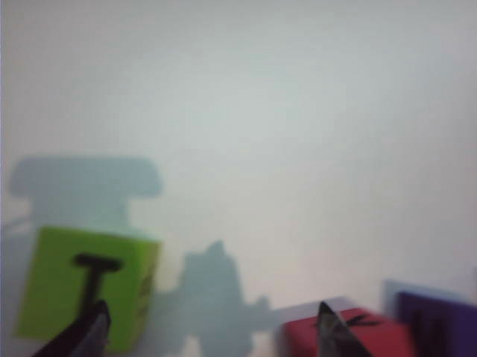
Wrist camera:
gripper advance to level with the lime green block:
53 mm
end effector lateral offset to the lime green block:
left: 70 mm
